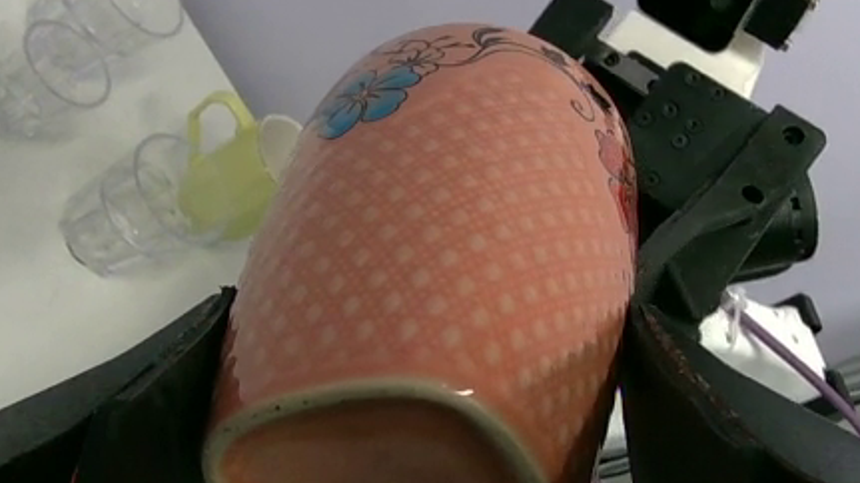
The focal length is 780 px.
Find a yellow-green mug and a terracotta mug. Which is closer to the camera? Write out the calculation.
Yellow-green mug: pixel (228, 182), depth ≈ 61.7 cm
Terracotta mug: pixel (416, 392), depth ≈ 10.4 cm
Depths: 10.4 < 61.7
Answer: terracotta mug
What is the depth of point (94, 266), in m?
0.555
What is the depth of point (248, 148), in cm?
60.9
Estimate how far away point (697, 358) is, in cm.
11.2
